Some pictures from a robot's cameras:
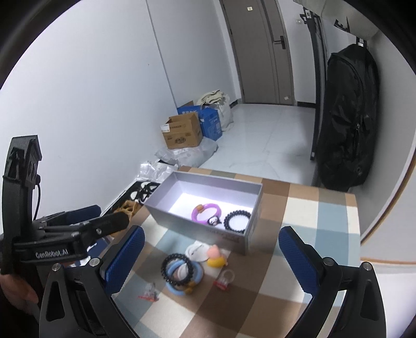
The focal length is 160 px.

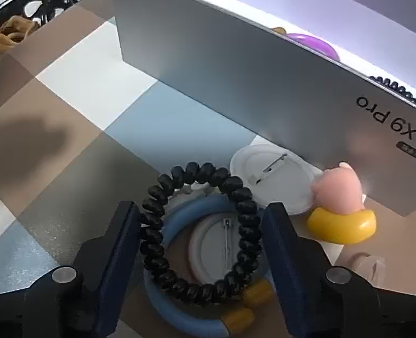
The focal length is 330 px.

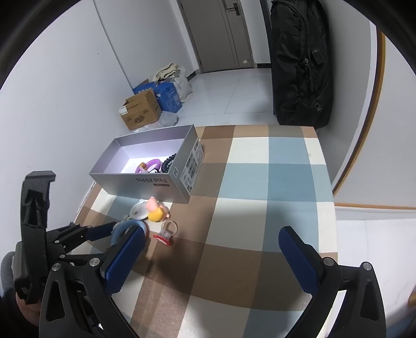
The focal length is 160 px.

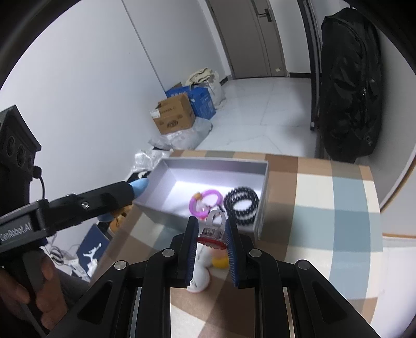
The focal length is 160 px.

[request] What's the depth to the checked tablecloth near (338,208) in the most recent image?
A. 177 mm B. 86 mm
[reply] A.
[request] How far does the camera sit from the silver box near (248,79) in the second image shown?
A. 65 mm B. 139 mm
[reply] B.
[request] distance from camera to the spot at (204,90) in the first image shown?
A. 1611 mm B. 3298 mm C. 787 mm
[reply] A.
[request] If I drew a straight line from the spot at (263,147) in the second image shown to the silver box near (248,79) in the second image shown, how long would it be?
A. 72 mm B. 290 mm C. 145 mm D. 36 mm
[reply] D.
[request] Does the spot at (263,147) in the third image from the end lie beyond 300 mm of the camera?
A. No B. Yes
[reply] A.
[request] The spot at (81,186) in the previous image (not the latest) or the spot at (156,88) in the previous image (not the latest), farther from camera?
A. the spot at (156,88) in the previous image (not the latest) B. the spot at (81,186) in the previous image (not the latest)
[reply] A.
